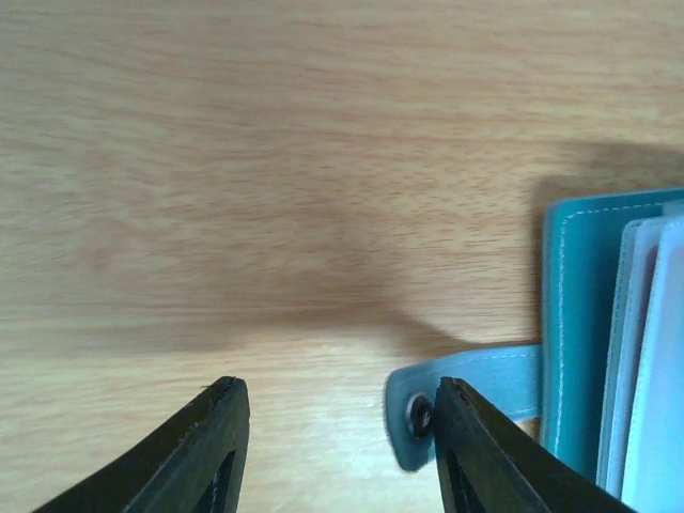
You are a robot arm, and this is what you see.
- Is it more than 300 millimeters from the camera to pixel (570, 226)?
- Nope
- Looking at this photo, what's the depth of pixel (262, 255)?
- 10.7 centimeters
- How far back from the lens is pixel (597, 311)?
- 10.5 centimeters
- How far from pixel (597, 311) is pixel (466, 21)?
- 7.9 centimeters
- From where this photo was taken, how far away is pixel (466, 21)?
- 9.9 centimeters
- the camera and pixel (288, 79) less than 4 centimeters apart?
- Nope
